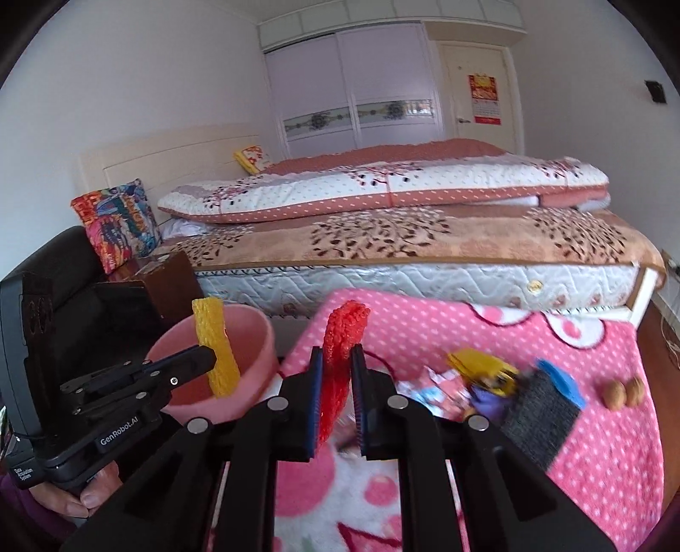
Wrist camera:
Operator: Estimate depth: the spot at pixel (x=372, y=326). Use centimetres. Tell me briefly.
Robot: Approximately 35.7 centimeters.
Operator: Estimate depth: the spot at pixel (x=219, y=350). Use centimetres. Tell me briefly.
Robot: Approximately 17.7 centimeters.
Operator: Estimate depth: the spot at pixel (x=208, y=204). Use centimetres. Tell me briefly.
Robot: Approximately 89.7 centimeters.
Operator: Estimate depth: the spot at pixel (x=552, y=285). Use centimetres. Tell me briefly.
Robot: Approximately 51.1 centimeters.
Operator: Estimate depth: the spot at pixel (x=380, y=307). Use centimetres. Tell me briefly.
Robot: Approximately 38.4 centimeters.
